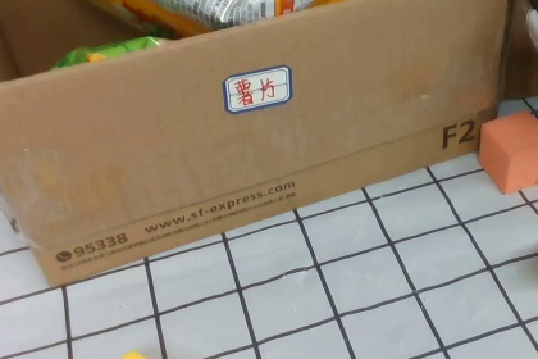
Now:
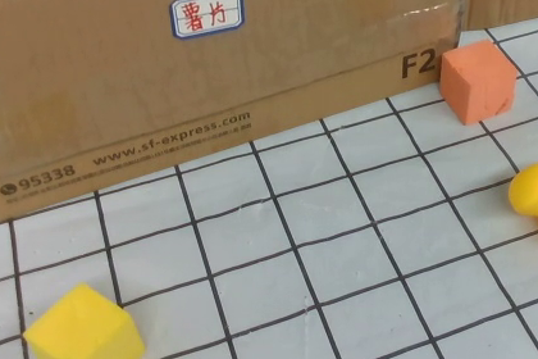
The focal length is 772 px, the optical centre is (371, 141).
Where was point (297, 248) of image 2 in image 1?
[340, 316]
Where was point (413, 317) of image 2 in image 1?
out of view
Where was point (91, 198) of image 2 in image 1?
[141, 264]
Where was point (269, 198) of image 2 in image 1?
[312, 266]
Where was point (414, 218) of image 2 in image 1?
[455, 288]
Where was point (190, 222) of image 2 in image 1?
[235, 289]
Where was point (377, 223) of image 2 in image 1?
[418, 292]
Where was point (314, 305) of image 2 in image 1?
out of view
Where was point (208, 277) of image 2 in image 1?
[252, 345]
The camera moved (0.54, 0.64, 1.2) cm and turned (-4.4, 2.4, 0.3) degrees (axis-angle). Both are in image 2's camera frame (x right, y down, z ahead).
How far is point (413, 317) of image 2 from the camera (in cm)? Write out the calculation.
Same point in image 1: out of view, so can't triangulate
Estimated depth ≈ 41.0 cm
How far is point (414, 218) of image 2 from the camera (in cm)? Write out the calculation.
Same point in image 1: (455, 288)
Lens distortion: small
Without the rotation = (455, 288) rotated by (4.4, -2.4, -0.3) degrees = (422, 227)
Disparity in y = 227 - 218 = 9 px, too small to triangulate
Estimated depth ≈ 45.5 cm
